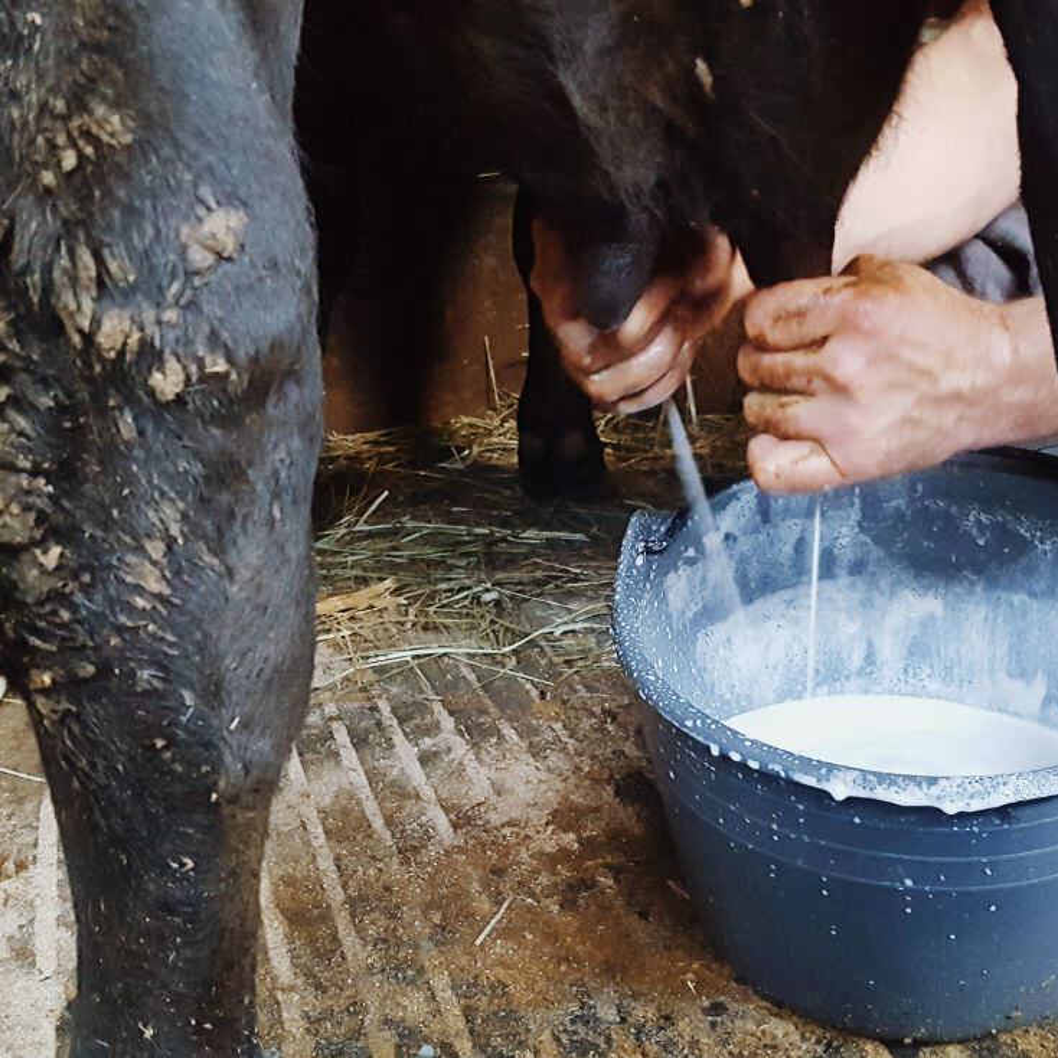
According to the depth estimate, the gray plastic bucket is 111.4 centimeters from the camera.
